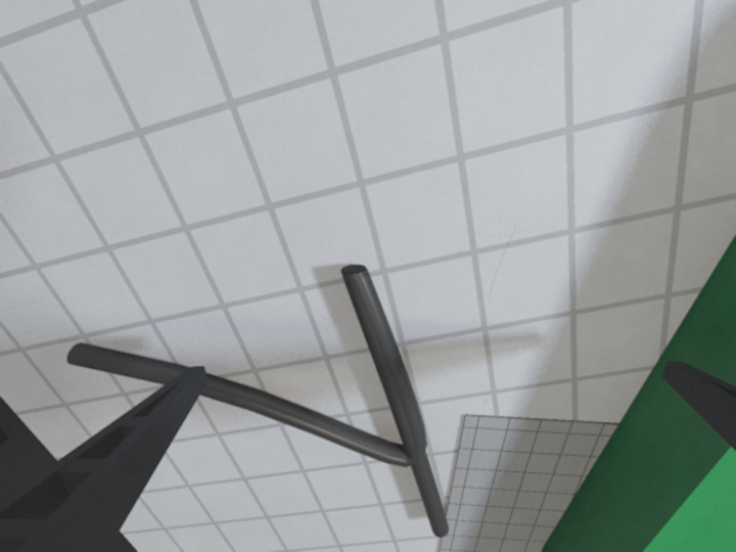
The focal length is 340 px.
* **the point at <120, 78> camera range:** 7 cm.
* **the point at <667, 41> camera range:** 6 cm.
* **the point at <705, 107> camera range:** 7 cm.
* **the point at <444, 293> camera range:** 9 cm.
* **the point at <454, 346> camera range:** 9 cm.
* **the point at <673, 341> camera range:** 9 cm.
